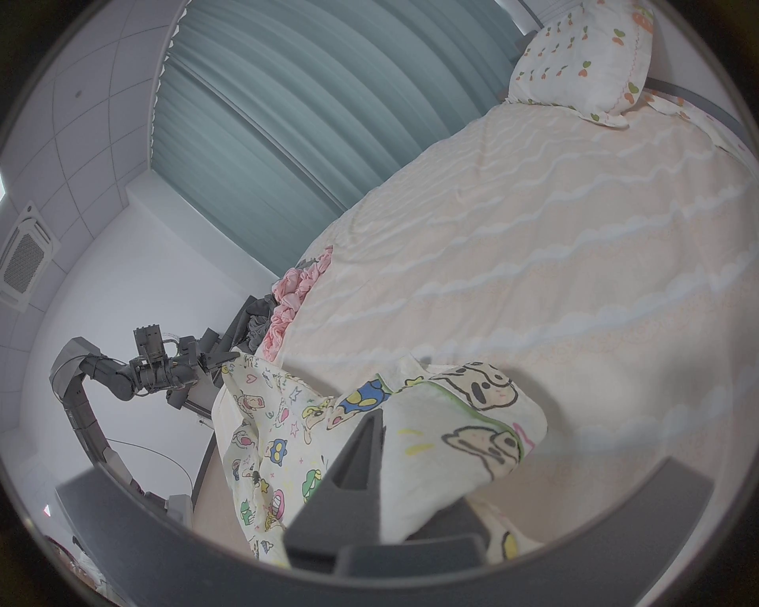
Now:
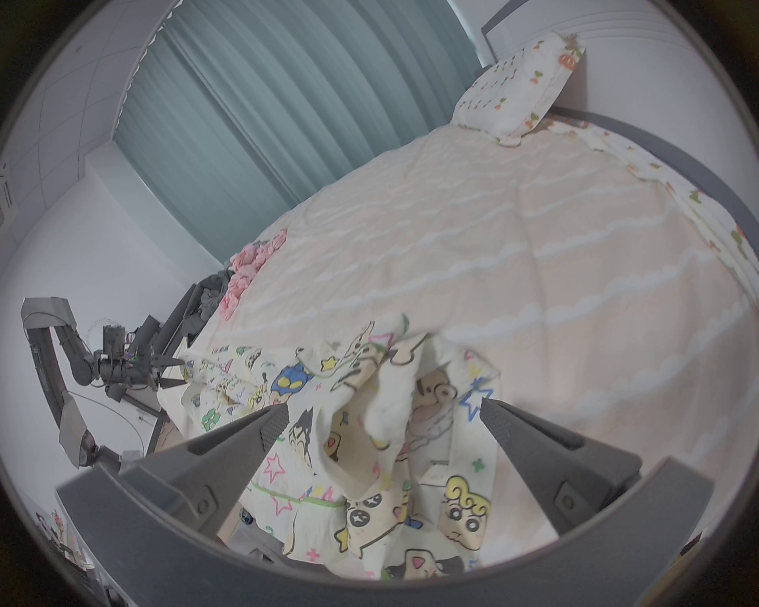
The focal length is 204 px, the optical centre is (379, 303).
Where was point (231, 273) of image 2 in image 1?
[276, 302]
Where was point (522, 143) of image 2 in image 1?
[630, 124]
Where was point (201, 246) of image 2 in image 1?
[253, 259]
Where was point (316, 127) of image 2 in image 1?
[352, 126]
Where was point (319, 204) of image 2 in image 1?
[366, 214]
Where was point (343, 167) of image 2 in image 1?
[389, 166]
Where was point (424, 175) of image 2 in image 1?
[509, 173]
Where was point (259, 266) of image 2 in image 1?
[303, 296]
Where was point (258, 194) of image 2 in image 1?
[302, 205]
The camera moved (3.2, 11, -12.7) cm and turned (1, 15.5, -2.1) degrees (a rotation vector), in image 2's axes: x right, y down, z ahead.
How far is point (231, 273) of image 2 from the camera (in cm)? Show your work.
Match in image 1: (276, 302)
Lens distortion: too large to triangulate
Depth by eye ≈ 81.0 cm
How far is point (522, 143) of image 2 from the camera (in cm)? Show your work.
Match in image 1: (630, 124)
Lens distortion: too large to triangulate
Depth by eye ≈ 34.0 cm
